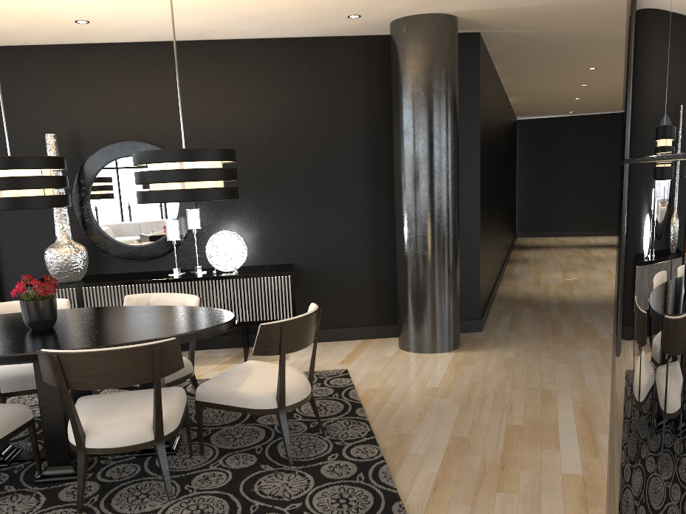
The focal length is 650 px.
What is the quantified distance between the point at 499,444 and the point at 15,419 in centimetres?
256

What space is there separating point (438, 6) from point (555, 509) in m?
3.75

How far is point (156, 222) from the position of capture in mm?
5889

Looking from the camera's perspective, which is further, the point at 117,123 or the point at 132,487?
the point at 117,123

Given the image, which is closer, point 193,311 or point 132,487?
point 132,487

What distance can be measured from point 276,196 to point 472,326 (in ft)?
7.35

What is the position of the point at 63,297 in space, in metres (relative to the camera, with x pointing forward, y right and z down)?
(5.31, -2.30, 0.33)

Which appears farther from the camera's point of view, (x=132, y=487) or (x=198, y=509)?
(x=132, y=487)

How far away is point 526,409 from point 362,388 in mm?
1179

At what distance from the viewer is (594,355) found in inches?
209

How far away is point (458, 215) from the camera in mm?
5633

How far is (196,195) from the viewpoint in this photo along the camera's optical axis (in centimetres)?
330

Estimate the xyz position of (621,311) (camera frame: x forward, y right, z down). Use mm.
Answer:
(919, 392, 77)

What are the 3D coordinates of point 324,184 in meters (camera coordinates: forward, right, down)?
(6.02, -0.17, -0.66)

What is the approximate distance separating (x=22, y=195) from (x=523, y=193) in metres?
13.8

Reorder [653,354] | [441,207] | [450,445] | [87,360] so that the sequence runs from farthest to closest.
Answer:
1. [441,207]
2. [450,445]
3. [87,360]
4. [653,354]

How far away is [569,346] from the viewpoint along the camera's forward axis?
5.62 metres

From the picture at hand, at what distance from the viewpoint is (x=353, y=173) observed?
6.04 metres

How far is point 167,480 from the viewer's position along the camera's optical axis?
9.92 ft

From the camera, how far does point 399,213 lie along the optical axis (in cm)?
560

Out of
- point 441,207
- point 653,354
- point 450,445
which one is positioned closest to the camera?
point 653,354

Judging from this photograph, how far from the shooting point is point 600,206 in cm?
1524

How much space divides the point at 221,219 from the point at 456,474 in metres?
3.51
